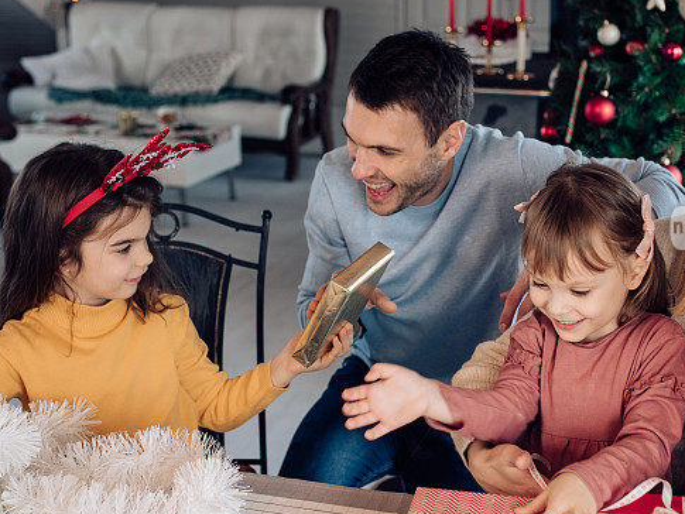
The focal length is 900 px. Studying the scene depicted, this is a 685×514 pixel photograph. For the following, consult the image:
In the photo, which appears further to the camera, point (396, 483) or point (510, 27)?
point (510, 27)

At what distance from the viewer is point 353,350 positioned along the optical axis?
6.84 feet

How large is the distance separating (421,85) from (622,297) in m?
0.67

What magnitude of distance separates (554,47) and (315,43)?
9.16 ft

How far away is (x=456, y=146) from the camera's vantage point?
6.32ft

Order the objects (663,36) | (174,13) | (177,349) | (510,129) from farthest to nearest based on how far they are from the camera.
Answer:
(174,13)
(510,129)
(663,36)
(177,349)

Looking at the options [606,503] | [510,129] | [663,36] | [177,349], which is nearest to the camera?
[606,503]

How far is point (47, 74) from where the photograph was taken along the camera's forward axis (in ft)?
22.3

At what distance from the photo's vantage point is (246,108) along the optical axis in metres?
6.15

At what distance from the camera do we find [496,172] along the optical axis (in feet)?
6.47

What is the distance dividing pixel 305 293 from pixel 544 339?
765mm

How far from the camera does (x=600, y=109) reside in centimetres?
294

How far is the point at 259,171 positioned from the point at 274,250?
176 centimetres

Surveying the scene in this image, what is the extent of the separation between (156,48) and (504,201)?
5.50 m

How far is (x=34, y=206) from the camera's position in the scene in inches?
61.2

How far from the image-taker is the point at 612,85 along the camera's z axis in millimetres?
3058

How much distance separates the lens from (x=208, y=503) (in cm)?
120

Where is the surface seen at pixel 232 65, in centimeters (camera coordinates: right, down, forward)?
(-79, -139, 656)

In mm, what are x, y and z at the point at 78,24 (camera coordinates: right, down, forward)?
(-2025, -1792, 7070)

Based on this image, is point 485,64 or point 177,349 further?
point 485,64

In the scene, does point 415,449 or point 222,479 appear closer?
point 222,479

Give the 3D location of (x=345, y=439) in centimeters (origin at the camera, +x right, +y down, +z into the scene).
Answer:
(1, 38, 189)

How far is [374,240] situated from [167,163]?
61 centimetres
